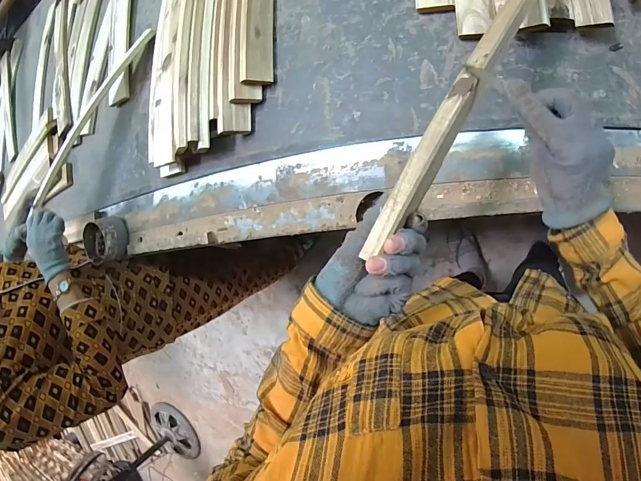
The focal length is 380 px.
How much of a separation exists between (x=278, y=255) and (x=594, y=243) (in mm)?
1082

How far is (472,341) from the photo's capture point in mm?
206

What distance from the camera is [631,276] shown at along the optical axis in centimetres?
25.2

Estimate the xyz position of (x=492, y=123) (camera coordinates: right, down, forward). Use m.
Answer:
(0.200, -0.148, 0.415)

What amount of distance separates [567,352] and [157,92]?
2.099 ft

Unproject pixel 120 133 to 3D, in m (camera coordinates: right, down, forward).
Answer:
(-0.407, -0.215, 0.661)

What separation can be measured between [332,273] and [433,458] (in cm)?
18.3

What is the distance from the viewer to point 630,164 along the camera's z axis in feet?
1.128

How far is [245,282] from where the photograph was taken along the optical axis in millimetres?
1057

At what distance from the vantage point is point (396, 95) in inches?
18.09

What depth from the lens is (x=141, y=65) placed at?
62.6 cm

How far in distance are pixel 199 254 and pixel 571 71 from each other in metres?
0.885

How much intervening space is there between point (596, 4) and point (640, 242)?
43.33 inches

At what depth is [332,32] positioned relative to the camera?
48.4cm

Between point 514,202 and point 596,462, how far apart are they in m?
0.330

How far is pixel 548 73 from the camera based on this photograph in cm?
37.7

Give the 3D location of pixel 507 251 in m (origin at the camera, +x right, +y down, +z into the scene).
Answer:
(0.605, 0.029, 1.135)

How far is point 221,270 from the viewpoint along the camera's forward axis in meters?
0.999
